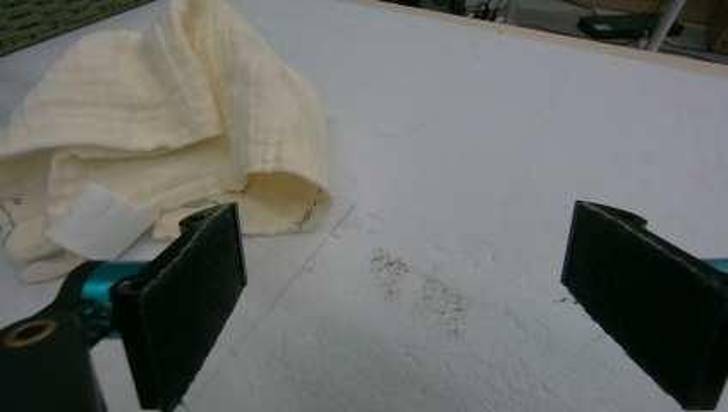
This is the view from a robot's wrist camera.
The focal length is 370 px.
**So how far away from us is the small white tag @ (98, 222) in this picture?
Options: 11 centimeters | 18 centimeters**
18 centimeters

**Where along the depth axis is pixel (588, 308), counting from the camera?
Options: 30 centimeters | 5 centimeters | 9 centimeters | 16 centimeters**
9 centimeters

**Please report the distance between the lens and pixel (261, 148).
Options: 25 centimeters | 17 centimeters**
17 centimeters

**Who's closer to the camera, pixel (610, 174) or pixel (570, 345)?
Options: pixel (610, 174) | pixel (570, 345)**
pixel (570, 345)

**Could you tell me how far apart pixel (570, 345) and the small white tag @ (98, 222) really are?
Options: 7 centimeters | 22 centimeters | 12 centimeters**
22 centimeters

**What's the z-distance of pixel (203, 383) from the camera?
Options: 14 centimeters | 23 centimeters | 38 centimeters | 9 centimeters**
14 centimeters

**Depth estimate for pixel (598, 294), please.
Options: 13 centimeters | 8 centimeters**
8 centimeters

